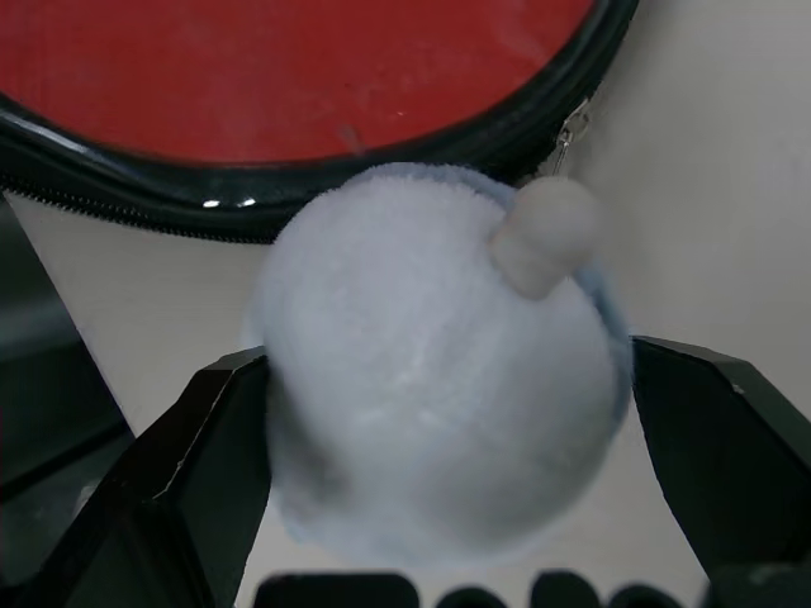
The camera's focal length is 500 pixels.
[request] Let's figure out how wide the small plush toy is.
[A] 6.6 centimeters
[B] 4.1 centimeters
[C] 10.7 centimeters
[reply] A
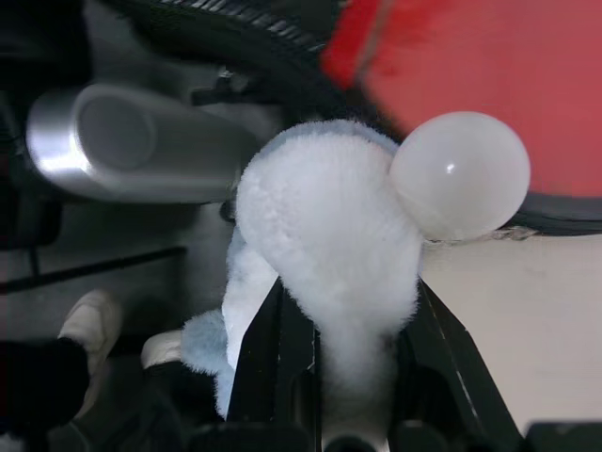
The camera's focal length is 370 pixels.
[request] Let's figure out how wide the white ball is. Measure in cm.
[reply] 2.3 centimeters
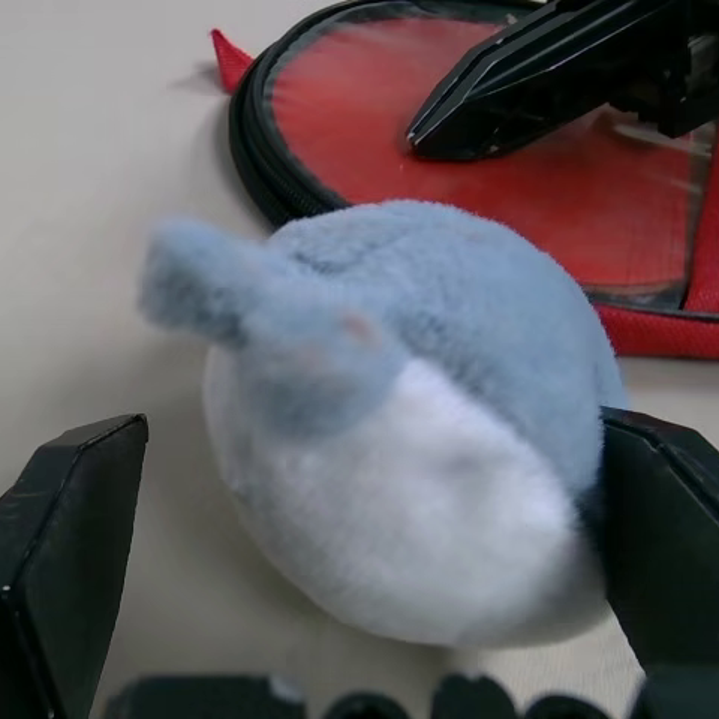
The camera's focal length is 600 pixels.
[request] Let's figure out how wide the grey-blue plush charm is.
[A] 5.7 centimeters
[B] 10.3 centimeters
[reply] A
